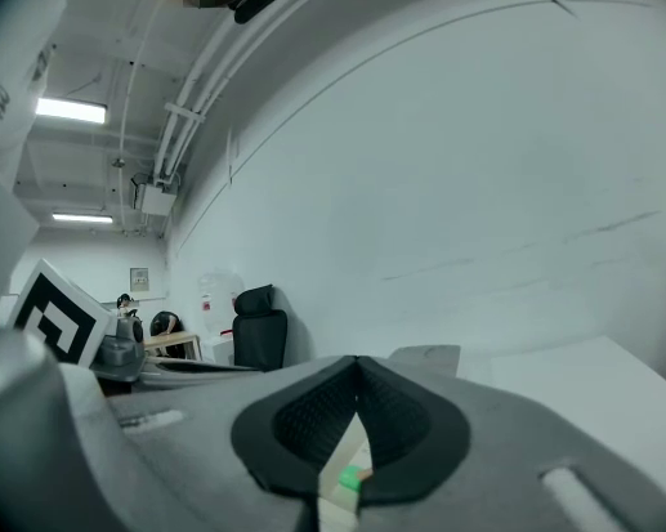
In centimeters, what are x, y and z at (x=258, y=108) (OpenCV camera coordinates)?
(-68.1, -133.0, 136.2)

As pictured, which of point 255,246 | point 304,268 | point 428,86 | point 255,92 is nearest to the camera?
point 428,86

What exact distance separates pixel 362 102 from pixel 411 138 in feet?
1.153

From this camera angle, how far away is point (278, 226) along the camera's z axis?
3.548 ft

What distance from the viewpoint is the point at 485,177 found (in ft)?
1.499

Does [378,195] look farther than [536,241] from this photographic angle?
Yes

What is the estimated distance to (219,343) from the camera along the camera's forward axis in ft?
3.750

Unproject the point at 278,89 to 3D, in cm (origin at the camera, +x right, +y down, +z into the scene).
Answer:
(-46.6, -136.3, 119.2)

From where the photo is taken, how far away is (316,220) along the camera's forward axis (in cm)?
90.0

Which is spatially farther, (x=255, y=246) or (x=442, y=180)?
(x=255, y=246)

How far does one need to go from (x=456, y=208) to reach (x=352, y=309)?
0.543 meters

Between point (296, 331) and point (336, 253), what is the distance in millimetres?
484

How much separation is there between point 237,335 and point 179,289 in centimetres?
279.4

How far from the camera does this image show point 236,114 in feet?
5.483

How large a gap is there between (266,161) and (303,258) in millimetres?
767

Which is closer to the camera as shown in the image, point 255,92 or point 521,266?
point 521,266

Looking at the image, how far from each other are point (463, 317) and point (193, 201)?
10.453 feet

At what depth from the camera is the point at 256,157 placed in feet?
4.203

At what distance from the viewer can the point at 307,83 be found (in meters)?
0.981

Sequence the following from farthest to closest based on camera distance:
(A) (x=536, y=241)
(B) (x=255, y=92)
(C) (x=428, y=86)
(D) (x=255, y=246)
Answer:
1. (B) (x=255, y=92)
2. (D) (x=255, y=246)
3. (C) (x=428, y=86)
4. (A) (x=536, y=241)

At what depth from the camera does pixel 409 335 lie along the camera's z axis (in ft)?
2.075

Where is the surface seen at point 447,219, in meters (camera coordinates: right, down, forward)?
(0.362, -0.147, 0.542)

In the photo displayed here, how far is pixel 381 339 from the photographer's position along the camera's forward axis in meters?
0.701
